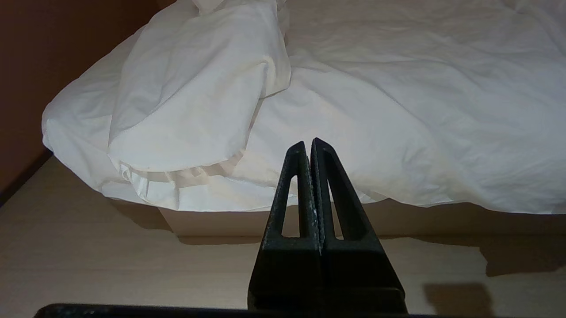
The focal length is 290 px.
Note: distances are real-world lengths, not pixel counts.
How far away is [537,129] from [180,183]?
69.6cm

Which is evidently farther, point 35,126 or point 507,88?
point 35,126

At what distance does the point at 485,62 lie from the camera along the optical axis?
1.867 ft

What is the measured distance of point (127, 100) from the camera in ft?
1.816

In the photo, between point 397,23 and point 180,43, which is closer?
point 180,43

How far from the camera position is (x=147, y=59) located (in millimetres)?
603

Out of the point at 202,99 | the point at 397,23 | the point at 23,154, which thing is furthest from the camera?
the point at 23,154

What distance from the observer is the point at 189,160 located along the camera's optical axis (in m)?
0.542

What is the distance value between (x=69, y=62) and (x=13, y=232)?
100.7 centimetres

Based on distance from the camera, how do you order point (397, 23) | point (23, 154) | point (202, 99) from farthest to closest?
point (23, 154) → point (397, 23) → point (202, 99)

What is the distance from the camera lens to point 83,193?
1.273 metres

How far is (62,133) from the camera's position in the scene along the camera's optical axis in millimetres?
710

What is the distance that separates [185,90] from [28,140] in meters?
1.406

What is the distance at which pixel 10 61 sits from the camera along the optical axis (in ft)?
4.384

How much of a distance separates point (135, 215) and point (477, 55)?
1229mm

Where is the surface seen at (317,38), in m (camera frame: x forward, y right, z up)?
(0.715, 0.083, 0.312)

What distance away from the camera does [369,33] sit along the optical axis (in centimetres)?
70.7

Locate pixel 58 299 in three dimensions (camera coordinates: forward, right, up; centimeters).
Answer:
(92.6, -73.9, -44.5)

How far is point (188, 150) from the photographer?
536 millimetres

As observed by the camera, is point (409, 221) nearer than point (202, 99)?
No

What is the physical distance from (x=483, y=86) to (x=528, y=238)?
67.7 cm

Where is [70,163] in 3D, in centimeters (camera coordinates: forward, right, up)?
(76.3, -57.4, -0.1)

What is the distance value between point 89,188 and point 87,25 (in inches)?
45.50
